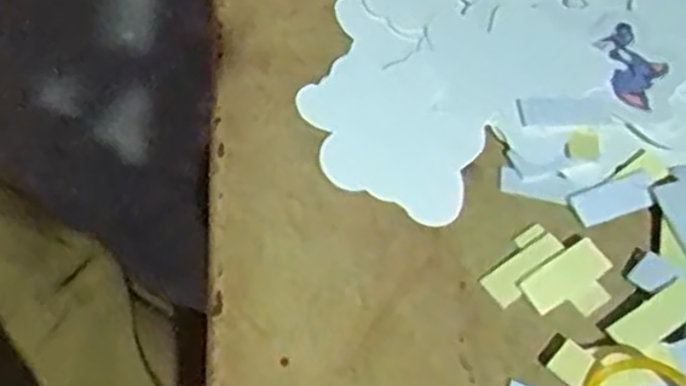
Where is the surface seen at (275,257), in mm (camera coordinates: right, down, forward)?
(-20, 18, 235)

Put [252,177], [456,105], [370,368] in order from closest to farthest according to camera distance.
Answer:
[370,368]
[252,177]
[456,105]

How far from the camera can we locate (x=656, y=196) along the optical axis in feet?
0.886

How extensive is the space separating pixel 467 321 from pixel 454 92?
81 mm

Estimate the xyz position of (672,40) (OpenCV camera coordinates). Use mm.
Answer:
(113, -54, 305)

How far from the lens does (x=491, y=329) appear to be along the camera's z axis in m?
0.239

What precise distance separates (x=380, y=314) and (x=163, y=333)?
11.7 cm

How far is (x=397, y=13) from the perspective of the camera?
0.297m

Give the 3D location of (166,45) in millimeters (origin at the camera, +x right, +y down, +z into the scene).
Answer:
(-284, -238, 1278)

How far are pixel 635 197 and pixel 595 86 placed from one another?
40 mm

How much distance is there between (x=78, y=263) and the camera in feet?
1.109

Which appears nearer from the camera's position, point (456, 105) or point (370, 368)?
point (370, 368)

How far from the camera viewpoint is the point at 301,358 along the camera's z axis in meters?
0.220

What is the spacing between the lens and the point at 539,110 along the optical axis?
27.8 cm

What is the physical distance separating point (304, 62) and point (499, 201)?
7.7 cm

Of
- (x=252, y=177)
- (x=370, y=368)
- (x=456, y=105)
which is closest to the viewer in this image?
(x=370, y=368)

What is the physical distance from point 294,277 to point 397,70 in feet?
0.290

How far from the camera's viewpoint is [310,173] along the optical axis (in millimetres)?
253

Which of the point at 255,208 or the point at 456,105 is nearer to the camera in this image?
the point at 255,208

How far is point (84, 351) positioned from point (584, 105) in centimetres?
19.7

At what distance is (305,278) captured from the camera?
0.764 feet

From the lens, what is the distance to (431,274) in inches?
9.59
